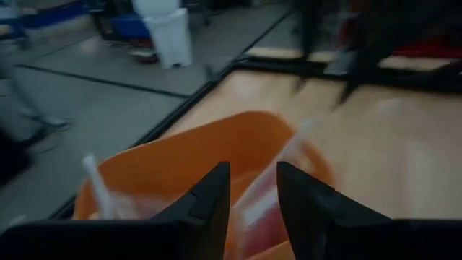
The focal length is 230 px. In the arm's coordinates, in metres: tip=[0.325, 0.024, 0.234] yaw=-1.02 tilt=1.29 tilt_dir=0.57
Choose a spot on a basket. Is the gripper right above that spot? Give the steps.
Basket: pixel (144, 173)
Where the gripper would land: below the picture
Error right in the picture ≈ -0.150 m
Error up in the picture ≈ 0.158 m
Picture right, in the arm's axes = (cos(yaw), sin(yaw)) = (cos(-1.02), sin(-1.02)) = (0.523, -0.852)
Picture up, in the arm's axes = (-sin(yaw), cos(yaw)) = (0.852, 0.523)
Move = error right × picture right + error up × picture up = -0.150 × (0.523, -0.852) + 0.158 × (0.852, 0.523) = (0.056, 0.210) m
New position = tip + move = (0.325, 0.024) + (0.056, 0.210) = (0.381, 0.234) m
Length of the move = √(0.056² + 0.210²) = 0.217 m
Lined up (within 0.02 m)? 0.217 ≥ 0.02, so no
